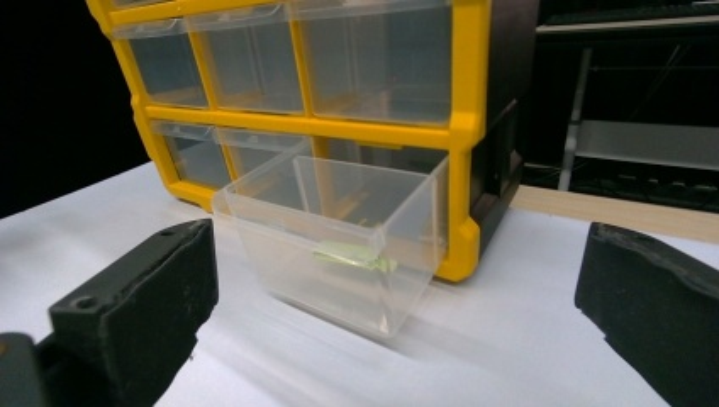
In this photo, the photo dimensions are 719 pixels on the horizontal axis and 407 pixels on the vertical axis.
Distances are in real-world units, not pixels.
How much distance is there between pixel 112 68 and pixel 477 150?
1.035 metres

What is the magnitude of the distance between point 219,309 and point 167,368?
23.2 cm

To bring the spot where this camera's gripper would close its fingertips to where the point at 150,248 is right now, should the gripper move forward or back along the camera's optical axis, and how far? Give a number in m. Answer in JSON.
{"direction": "back", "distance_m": 0.038}

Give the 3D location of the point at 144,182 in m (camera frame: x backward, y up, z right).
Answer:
(-0.546, 0.031, -0.318)

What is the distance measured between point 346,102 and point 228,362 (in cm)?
19.5

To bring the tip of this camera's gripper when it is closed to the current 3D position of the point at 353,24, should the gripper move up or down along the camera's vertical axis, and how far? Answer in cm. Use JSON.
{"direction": "up", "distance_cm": 12.2}

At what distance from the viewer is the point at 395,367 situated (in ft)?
0.737

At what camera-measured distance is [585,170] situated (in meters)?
1.689

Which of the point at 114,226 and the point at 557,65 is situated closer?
the point at 114,226

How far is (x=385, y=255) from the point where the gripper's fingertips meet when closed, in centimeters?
7.4

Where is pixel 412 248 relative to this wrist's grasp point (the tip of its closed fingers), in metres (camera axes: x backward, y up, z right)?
(-0.102, -0.020, 0.022)

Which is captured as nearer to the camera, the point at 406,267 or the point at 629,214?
the point at 406,267

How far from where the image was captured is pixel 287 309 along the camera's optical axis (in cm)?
27.8

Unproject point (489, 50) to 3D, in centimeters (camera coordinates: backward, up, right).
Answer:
(-20.7, 8.6, 7.3)

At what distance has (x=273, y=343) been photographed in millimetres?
250

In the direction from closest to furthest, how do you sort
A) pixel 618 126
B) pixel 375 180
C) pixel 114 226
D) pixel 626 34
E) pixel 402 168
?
pixel 375 180 < pixel 402 168 < pixel 114 226 < pixel 626 34 < pixel 618 126

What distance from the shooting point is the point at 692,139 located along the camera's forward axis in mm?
1264

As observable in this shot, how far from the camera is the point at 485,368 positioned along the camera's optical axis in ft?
0.710

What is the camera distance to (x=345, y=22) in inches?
9.41

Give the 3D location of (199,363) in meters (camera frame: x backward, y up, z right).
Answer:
(-0.242, -0.106, -0.105)

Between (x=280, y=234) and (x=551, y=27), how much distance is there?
4.015 feet

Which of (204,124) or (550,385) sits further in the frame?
(204,124)

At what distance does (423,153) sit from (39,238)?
456mm

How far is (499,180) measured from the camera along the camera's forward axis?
11.46 inches

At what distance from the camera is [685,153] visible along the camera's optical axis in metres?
1.283

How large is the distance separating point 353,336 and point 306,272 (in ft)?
0.194

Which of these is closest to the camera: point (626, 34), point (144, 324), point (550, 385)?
point (144, 324)
